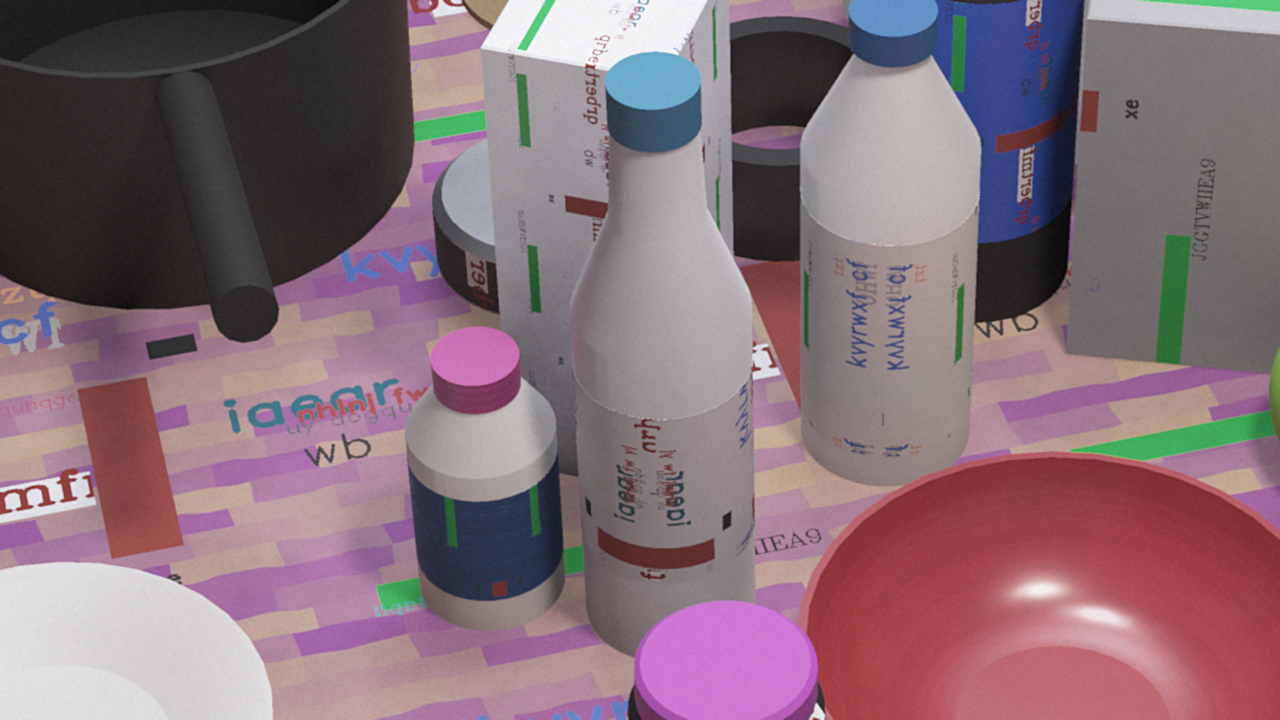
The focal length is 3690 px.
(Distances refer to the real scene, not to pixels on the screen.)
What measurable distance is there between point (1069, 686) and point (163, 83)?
15.60 inches

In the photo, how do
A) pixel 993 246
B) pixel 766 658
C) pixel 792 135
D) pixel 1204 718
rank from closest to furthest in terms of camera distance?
pixel 766 658 → pixel 1204 718 → pixel 993 246 → pixel 792 135

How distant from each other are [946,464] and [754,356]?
3.72 inches

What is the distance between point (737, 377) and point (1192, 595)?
0.188 meters

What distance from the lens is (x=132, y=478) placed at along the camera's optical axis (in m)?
1.358

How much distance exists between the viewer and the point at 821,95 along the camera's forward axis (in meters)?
1.488

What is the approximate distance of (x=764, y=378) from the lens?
138.9cm

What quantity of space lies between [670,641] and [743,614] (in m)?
0.025

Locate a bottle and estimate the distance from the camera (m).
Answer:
(888, 256), 1.270 m

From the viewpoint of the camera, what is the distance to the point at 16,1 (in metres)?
1.530

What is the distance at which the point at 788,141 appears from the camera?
149.6 centimetres

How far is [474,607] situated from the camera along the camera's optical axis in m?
1.287

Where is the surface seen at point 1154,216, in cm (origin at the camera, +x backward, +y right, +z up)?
(-134.2, 18.7, 5.2)

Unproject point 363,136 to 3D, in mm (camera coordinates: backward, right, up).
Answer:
(-1429, -107, 87)

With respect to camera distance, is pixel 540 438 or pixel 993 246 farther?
pixel 993 246

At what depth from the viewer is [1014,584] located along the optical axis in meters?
1.287

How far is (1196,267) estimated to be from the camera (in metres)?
1.354
